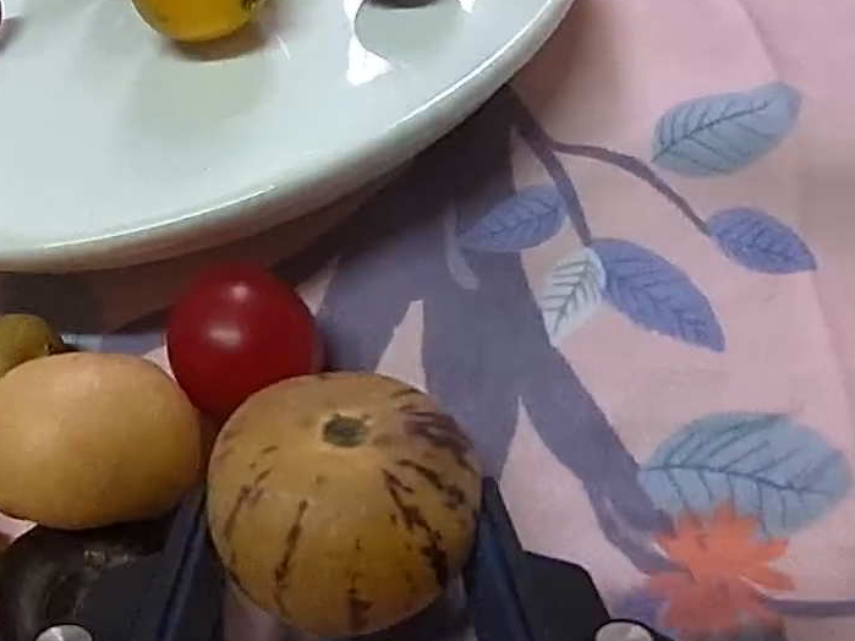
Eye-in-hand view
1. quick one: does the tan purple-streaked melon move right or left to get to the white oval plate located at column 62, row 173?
left
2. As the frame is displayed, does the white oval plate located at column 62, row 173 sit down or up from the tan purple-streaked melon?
up
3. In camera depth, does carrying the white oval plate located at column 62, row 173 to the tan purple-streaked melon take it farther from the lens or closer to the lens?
closer
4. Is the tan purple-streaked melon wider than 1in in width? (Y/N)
Y
